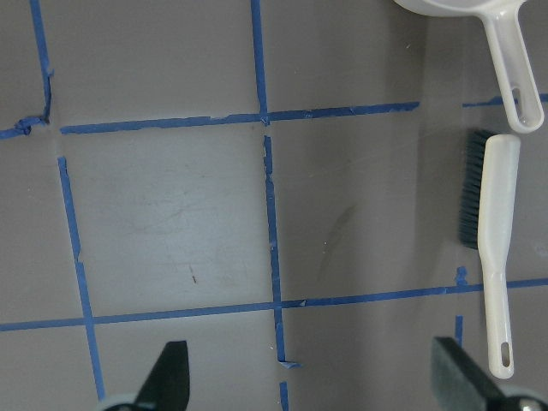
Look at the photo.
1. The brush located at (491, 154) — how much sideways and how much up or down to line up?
Approximately 22.0cm right and 8.3cm up.
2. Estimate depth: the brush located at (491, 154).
The camera is 43.2cm from the brush located at (491, 154).
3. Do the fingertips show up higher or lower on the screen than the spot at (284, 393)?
The fingertips are higher in the frame.
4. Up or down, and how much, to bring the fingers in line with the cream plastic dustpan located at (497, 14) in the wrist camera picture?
Just 22.1cm up.
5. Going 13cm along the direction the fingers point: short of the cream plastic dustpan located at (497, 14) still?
yes
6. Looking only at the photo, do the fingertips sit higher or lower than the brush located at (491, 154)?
The fingertips are lower in the photo.
